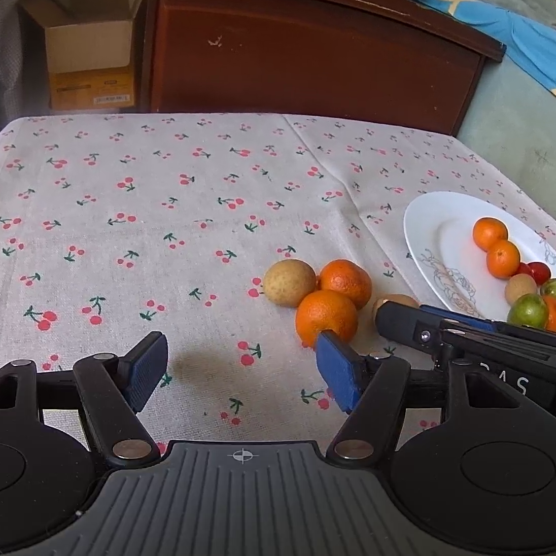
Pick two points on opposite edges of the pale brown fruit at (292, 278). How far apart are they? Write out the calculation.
Actual span: about 2.8 cm
Endpoints: (268, 300), (309, 264)
Span in pixels = sqrt((309 - 268)^2 + (300 - 264)^2) = 55 px
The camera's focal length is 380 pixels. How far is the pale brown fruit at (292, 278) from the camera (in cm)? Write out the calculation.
Depth = focal length * actual span / span in pixels = 380 * 2.8 / 55 = 19.3 cm
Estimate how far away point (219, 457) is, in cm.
5.9
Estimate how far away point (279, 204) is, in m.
0.273
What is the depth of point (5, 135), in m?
0.285
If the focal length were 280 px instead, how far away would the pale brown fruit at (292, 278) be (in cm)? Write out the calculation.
Depth = focal length * actual span / span in pixels = 280 * 2.8 / 55 = 14.3 cm
